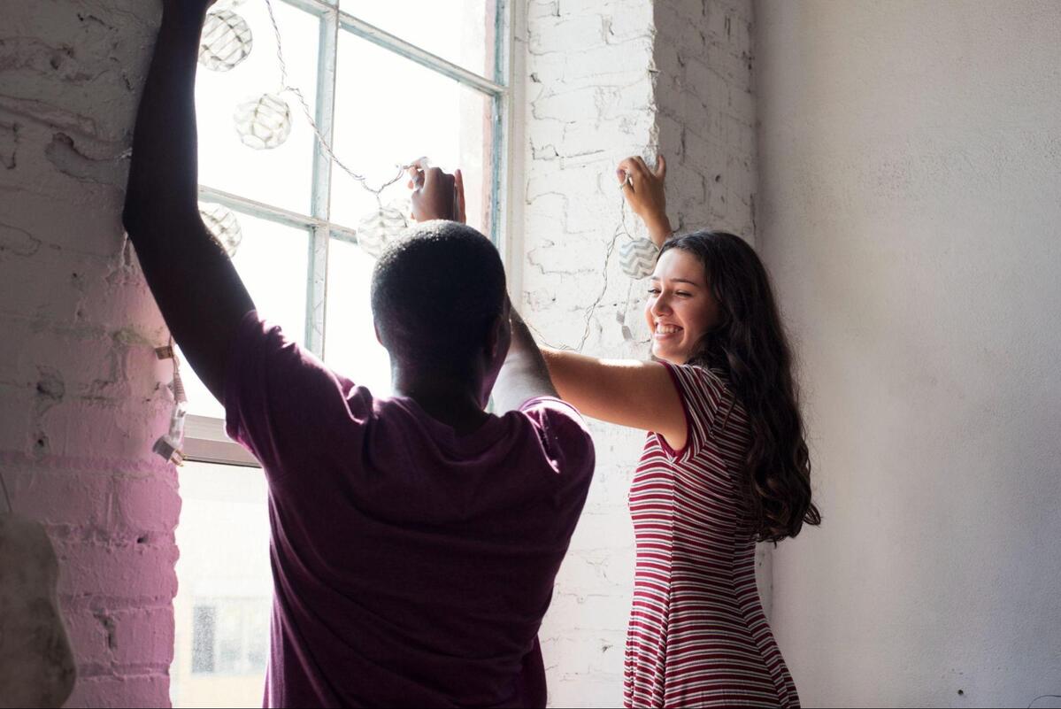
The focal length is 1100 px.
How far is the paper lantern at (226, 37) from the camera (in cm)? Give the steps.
Opposite edges: (225, 9), (225, 71)
Physical span ≈ 8.0 cm
Span in the image = 71 − 9 = 62 px
Depth = focal length × physical span / span in the image = 1100 × 8.0 / 62 = 141.9 cm
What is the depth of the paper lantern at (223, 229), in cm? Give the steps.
Opposite edges: (200, 202), (237, 250)
Physical span ≈ 7.8 cm
Span in the image = √((237 − 200)² + (250 − 202)²) = 61 px
Depth = focal length × physical span / span in the image = 1100 × 7.8 / 61 = 140.7 cm
